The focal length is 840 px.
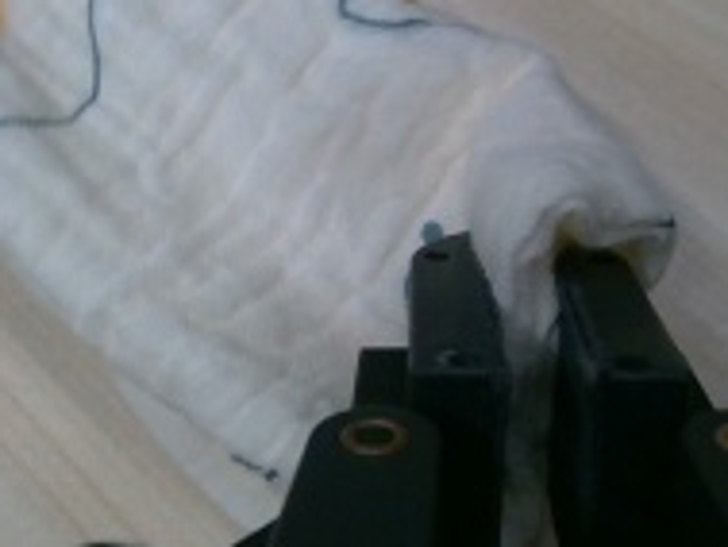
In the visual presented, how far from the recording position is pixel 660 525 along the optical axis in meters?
0.07

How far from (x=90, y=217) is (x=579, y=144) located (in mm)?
58

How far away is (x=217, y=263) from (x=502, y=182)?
0.03 m

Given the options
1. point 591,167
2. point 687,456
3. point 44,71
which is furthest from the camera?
point 44,71

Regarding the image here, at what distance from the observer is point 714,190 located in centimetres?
11.6

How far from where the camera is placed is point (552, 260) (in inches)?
3.64

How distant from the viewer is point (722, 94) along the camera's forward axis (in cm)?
12.0

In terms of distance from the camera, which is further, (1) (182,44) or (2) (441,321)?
(1) (182,44)

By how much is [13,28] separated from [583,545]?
3.95 inches

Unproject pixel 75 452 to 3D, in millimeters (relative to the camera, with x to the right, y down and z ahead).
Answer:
(-40, 25, 122)

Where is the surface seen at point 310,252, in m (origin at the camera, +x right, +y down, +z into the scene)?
(-0.006, -0.002, 0.095)

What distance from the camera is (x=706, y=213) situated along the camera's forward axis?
0.377ft

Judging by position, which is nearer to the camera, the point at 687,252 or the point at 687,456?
the point at 687,456

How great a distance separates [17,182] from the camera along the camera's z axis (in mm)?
104

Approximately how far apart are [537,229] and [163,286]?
4.3 cm

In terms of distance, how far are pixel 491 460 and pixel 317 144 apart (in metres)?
0.04

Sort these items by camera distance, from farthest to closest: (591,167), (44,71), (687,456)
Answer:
(44,71)
(591,167)
(687,456)

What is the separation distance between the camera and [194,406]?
0.09 m

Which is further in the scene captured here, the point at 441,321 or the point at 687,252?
the point at 687,252

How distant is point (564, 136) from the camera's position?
9.3 cm

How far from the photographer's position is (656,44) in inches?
4.92

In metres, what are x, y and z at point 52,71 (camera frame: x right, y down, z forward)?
(-0.041, -0.027, 0.114)

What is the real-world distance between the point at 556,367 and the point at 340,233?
1.11 inches
